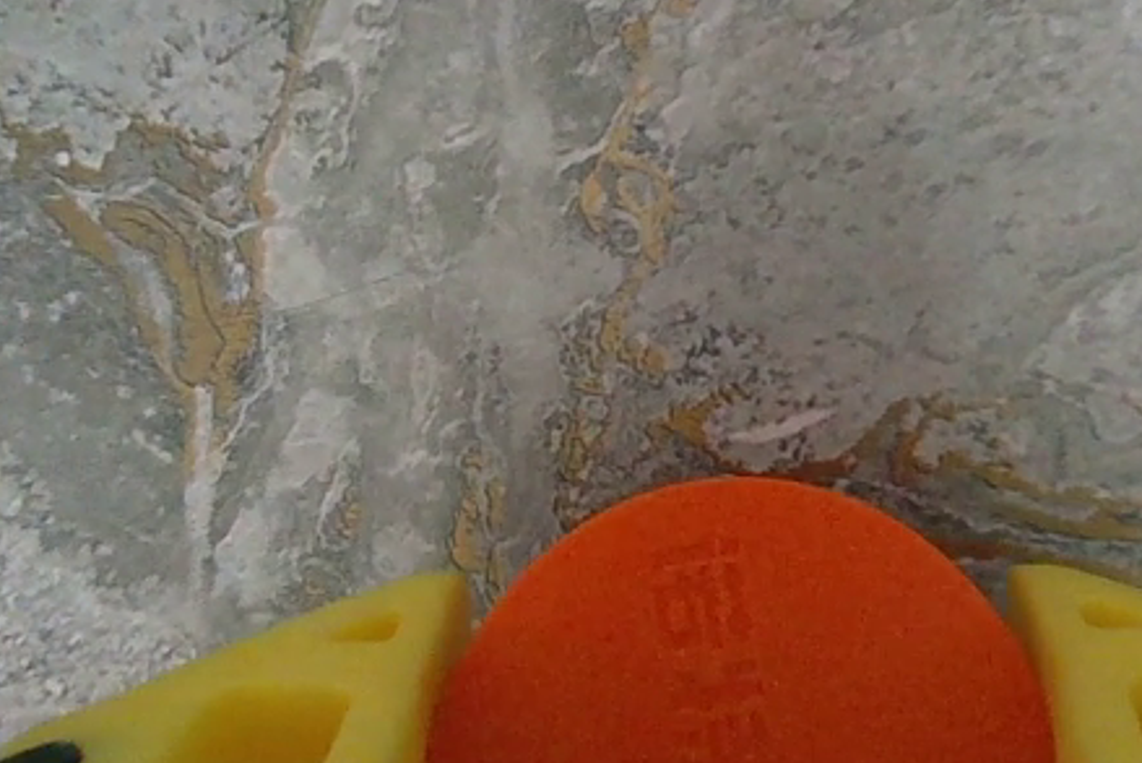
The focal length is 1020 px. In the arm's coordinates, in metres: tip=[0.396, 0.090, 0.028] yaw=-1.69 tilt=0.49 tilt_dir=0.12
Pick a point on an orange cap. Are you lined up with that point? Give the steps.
Orange cap: pixel (737, 673)
Going straight down, the gripper lands at: (730, 628)
Offset right in the picture ≈ 0.002 m
Offset up in the picture ≈ 0.000 m
Picture right, in the arm's axes = (cos(yaw), sin(yaw)) = (cos(-1.69), sin(-1.69)) = (-0.119, -0.993)
Picture up, in the arm's axes = (-sin(yaw), cos(yaw)) = (0.993, -0.119)
Move = offset right × picture right + offset up × picture up = 0.002 × (-0.119, -0.993) + 0.000 × (0.993, -0.119) = (0.000, -0.002) m
New position = tip + move = (0.396, 0.090) + (0.000, -0.002) = (0.396, 0.088) m
Distance to move = √(0.000² + (-0.002)²) = 0.002 m
Lined up (within 0.02 m)? 0.002 < 0.02, so yes
